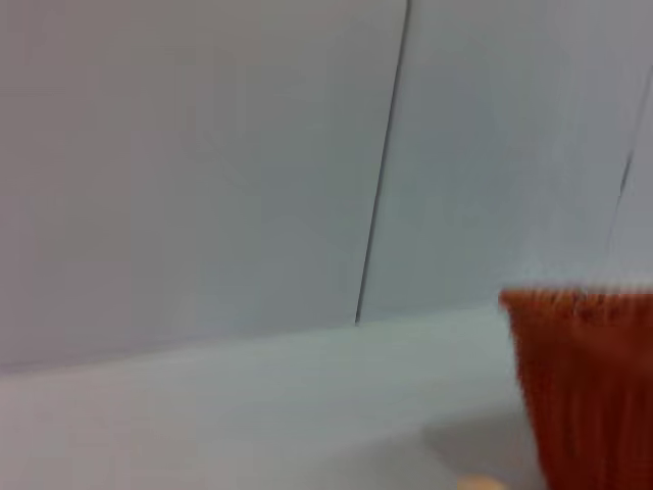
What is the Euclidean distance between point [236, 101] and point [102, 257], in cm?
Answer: 13.7 cm
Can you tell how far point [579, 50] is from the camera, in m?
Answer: 0.554 m
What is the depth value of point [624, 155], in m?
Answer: 0.638 m
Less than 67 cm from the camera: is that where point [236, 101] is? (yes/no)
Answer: Yes
